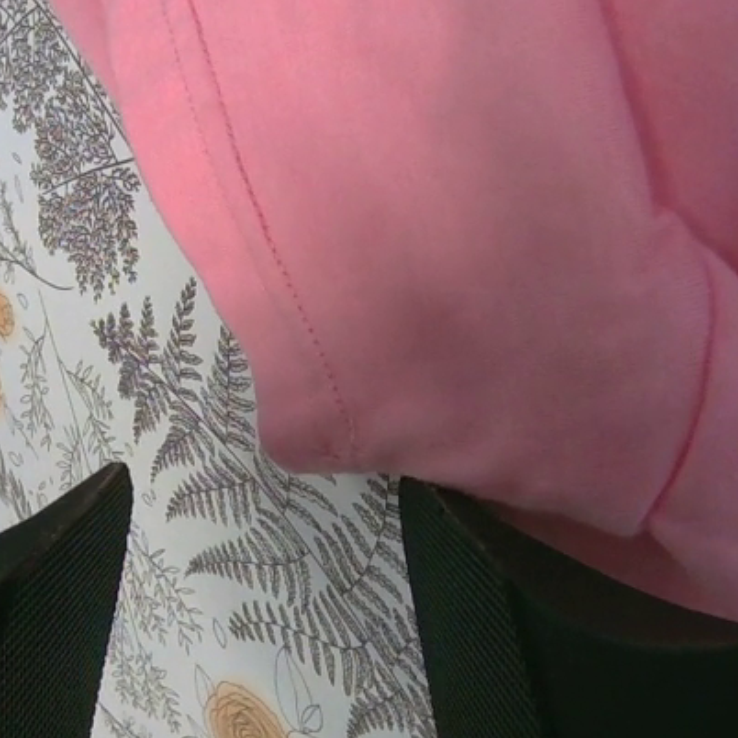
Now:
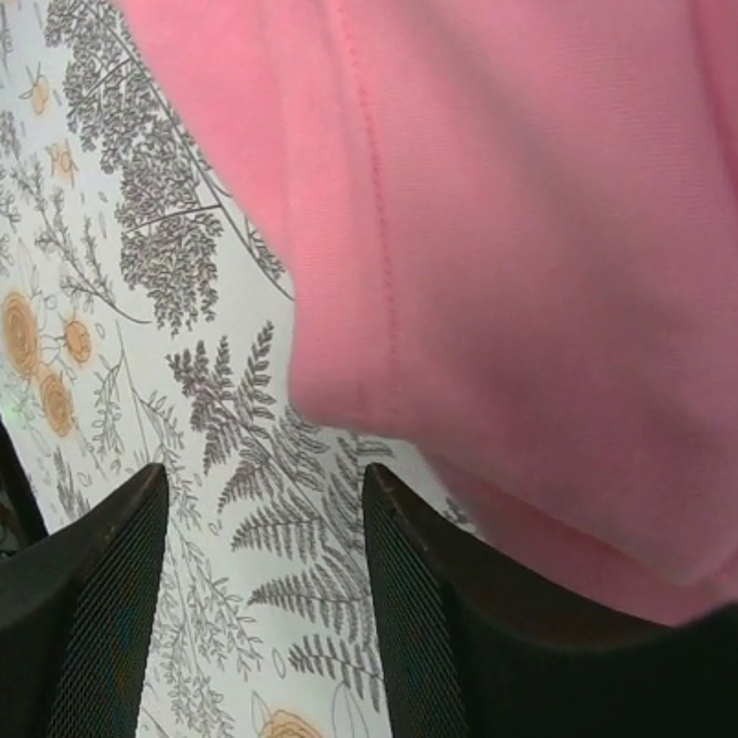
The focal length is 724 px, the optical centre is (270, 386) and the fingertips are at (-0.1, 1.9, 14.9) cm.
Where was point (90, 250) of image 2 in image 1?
[8, 216]
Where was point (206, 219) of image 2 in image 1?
[123, 174]
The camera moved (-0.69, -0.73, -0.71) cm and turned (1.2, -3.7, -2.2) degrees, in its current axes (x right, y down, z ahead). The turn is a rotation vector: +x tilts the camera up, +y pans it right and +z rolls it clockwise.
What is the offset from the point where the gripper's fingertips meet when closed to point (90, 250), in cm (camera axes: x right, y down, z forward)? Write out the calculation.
Match in image 1: (8, 216)
Lens distortion: small
Corrected for the turn = (8, 216) rotated by (-1.2, 3.7, 2.2) degrees = (67, 226)
Disparity in y = 226 - 250 = -24 px
Pixels from centre = 226 - 386 = -160 px
Depth = (focal length * move down - pixels from centre * move ahead) / disparity = (724 * (-0.73) - (-160) * (-0.71)) / (-24) = (-528.52 - 113.6) / (-24) = -642.12 / (-24) = 26.8 cm
Right of the camera = (x - centre x) * depth / focal length = (90 - 270) * 26.8 / 724 = -6.7 cm
Down from the camera = (y - centre y) * depth / focal length = (250 - 386) * 26.8 / 724 = -5.0 cm
Offset = (right, down, depth) - fingertips = (-6.7, -5.0, 26.8) - (-0.1, 1.9, 14.9) = (-6.6, -6.9, 11.9) cm
Between the fingers? no
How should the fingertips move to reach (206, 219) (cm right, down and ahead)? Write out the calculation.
Match in image 1: (123, 174)
Lens distortion: small
Corrected for the turn = (123, 174) rotated by (-1.2, 3.7, 2.2) degrees = (180, 188)
Disparity in y = 188 - 219 = -31 px
Pixels from centre = 188 - 386 = -198 px
Depth = (focal length * move down - pixels from centre * move ahead) / disparity = (724 * (-0.73) - (-198) * (-0.71)) / (-31) = (-528.52 - 140.58) / (-31) = -669.1 / (-31) = 21.6 cm
Right of the camera = (x - centre x) * depth / focal length = (206 - 270) * 21.6 / 724 = -1.9 cm
Down from the camera = (y - centre y) * depth / focal length = (219 - 386) * 21.6 / 724 = -5.0 cm
Offset = (right, down, depth) - fingertips = (-1.9, -5.0, 21.6) - (-0.1, 1.9, 14.9) = (-1.8, -6.9, 6.7) cm
Between the fingers? no
